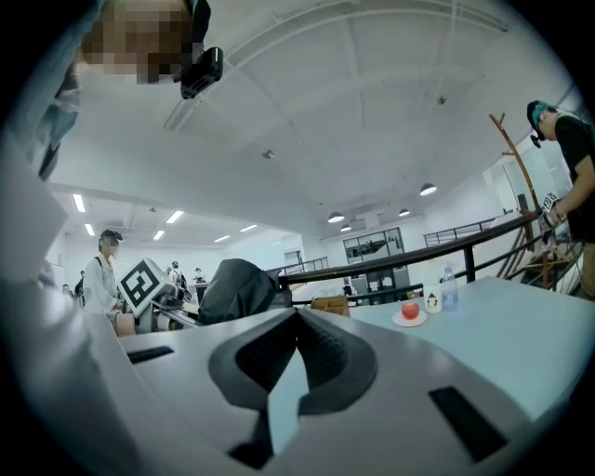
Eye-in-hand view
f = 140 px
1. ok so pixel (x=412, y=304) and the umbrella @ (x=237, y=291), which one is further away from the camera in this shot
That's pixel (x=412, y=304).
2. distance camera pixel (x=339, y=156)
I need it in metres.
Estimated at 3.12 metres.
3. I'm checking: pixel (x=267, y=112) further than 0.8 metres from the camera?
Yes
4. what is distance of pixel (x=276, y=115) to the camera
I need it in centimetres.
Approximately 192 centimetres.
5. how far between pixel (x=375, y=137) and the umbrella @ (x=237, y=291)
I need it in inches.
Somewhere around 151 inches.
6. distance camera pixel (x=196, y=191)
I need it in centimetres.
Maybe 199 centimetres.
